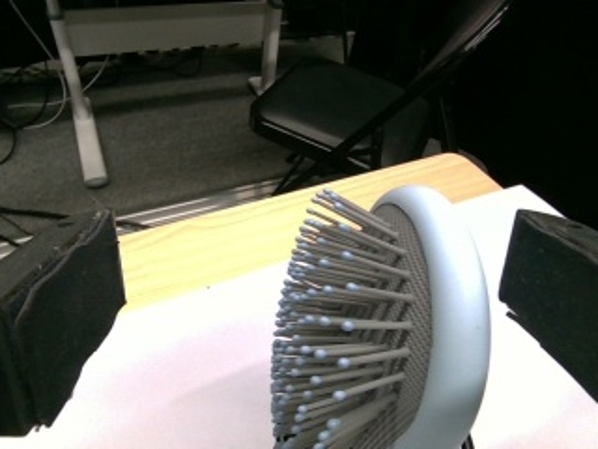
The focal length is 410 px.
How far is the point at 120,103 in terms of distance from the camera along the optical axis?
1.62 m

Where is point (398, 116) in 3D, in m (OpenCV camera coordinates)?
(0.242, -0.261, 0.993)

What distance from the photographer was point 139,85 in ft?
5.68

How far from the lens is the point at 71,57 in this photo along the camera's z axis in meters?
1.30

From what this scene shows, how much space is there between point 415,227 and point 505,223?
16.33 inches

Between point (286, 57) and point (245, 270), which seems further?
point (286, 57)

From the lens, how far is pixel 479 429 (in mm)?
288

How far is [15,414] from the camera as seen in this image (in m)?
0.06

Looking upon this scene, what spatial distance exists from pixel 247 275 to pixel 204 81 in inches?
65.79

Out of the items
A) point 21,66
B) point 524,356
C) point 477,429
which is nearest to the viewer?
point 477,429

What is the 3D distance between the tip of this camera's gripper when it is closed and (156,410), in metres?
0.22

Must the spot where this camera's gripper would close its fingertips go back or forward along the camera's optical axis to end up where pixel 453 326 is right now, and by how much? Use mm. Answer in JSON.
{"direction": "back", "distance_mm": 32}

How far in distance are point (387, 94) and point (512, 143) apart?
0.40 m

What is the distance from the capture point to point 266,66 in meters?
1.62

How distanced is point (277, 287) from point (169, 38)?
1.39m

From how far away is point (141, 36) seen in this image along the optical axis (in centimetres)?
139.0

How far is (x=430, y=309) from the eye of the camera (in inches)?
3.05

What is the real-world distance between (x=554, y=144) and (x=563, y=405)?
91.8 cm

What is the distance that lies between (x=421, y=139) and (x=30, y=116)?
139.9 centimetres

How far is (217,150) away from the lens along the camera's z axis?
1500mm

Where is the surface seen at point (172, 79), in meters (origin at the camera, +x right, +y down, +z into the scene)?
(-0.568, -0.651, 1.801)

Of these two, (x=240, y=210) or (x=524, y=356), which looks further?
(x=240, y=210)

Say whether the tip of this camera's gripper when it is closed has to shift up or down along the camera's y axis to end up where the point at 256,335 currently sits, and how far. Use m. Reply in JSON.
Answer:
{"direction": "down", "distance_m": 0.084}

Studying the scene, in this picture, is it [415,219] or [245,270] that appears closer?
[415,219]

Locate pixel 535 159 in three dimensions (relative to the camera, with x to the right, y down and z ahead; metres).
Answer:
(0.631, -0.172, 1.099)

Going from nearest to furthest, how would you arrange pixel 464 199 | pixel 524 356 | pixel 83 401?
pixel 83 401
pixel 524 356
pixel 464 199

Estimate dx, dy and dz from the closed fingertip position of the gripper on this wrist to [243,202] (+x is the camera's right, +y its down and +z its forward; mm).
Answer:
(-189, -73, 1223)
